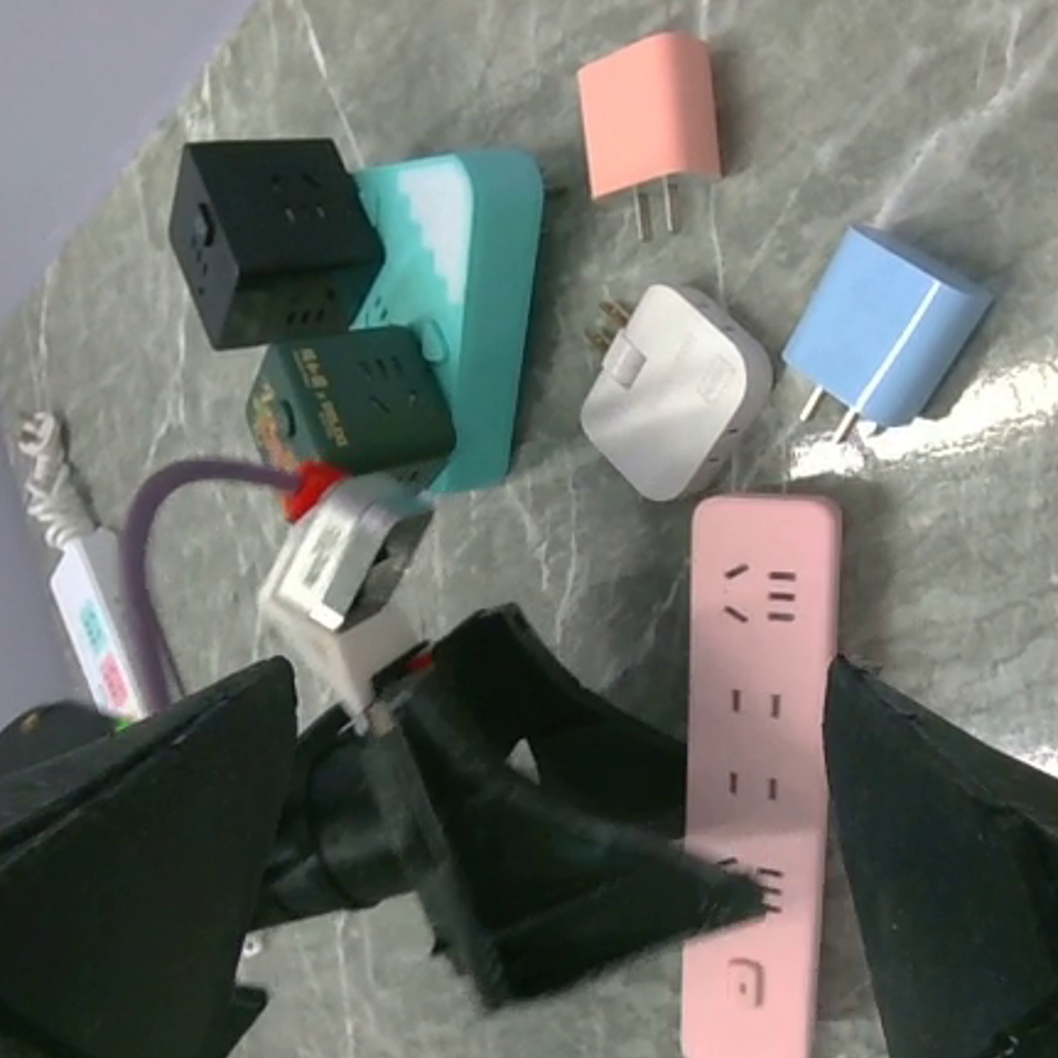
Swiping on a touchscreen showing this image from the blue plug seen at (889, 322) straight over to the black plug seen at (278, 249), would the swipe go right or left?

left

Rotate the picture 270 degrees clockwise. Does the blue plug seen at (889, 322) end up above or below the white plug seen at (681, 386)?

above

To keep the black plug seen at (278, 249) in the shot while discarding one half, right or left, which half goes?

right

